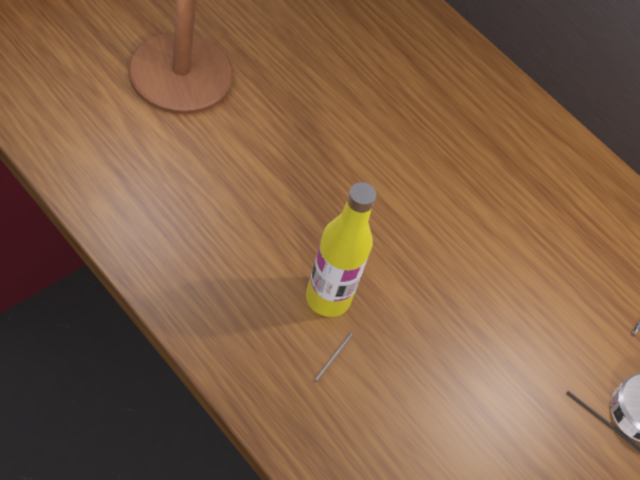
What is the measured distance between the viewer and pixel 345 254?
1210 millimetres

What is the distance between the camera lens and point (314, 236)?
4.570ft

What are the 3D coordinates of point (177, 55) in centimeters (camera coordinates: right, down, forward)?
(-20.1, -26.0, 145.9)

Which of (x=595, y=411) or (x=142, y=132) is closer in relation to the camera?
(x=595, y=411)

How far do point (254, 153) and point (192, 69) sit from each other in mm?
164

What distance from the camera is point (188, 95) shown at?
1.474 meters

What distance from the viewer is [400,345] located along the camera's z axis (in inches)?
52.05

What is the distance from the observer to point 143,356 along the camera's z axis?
222.7 cm

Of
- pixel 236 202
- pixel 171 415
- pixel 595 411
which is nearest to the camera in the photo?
pixel 595 411

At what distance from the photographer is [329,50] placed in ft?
5.201

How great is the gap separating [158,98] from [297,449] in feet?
1.791

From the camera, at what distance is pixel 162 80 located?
148.1cm

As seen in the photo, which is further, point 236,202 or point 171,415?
point 171,415

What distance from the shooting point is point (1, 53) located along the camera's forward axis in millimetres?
1479

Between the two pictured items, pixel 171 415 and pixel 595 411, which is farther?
pixel 171 415

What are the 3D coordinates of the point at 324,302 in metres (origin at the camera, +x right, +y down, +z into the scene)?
(0.006, 0.079, 1.302)

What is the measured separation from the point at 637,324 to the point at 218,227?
1.892 feet

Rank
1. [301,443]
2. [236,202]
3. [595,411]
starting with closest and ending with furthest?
[301,443] → [595,411] → [236,202]

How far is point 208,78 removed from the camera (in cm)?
149.7

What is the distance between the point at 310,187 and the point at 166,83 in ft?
0.850

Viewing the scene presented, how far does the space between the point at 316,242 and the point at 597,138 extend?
0.492m

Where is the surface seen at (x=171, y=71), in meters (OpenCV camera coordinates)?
(-0.214, -0.243, 1.493)

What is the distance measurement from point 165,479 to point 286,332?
0.904 meters
